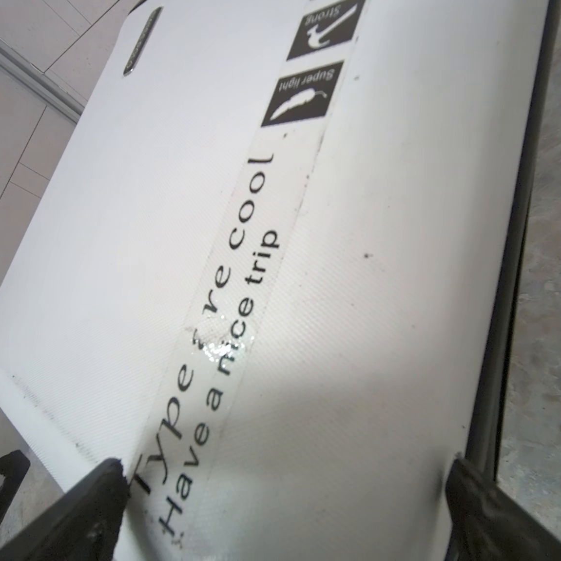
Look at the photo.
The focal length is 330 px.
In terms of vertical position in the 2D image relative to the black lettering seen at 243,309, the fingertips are further down.
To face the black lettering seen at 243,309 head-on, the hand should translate 1 centimetre left and 4 centimetres up.
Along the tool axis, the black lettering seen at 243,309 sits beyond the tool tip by 2 centimetres.
